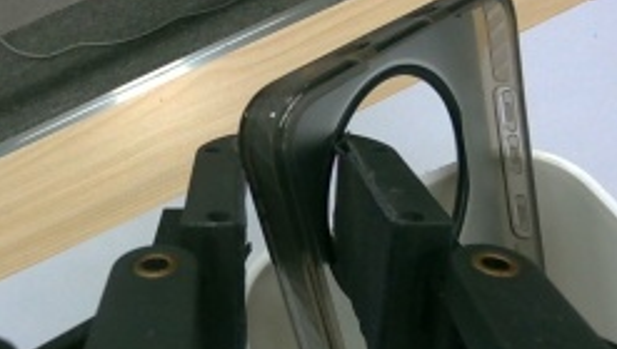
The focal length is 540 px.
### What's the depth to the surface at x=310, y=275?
approx. 0.093 meters

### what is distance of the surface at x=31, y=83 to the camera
approx. 1.270 meters

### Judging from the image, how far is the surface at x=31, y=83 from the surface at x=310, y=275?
approx. 1.388 meters

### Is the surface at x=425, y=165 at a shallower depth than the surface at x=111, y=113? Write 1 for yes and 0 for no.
1

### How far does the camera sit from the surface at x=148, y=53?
approx. 1.292 meters

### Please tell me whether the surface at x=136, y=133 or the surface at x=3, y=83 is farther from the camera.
the surface at x=3, y=83

